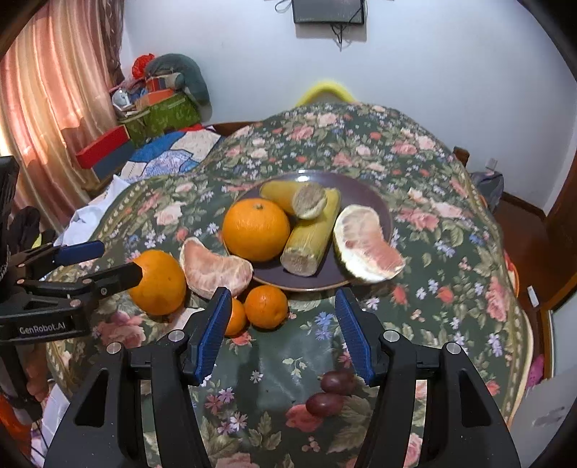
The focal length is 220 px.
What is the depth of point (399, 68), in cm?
87.1
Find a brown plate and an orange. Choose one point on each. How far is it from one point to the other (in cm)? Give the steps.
Brown plate: pixel (331, 275), depth ≈ 19.9 cm
Orange: pixel (255, 225), depth ≈ 19.8 cm
Gap across the image ≈ 8.3 cm
Depth gap = 19.9 - 19.8 = 0.1 cm
Straight-line distance = sqrt(gap across the image^2 + depth gap^2) = sqrt(8.3^2 + 0.1^2) = 8.3 cm
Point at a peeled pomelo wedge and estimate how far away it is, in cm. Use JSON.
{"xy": [363, 251], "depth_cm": 18.5}
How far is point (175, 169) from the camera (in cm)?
78.6
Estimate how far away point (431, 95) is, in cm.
90.1
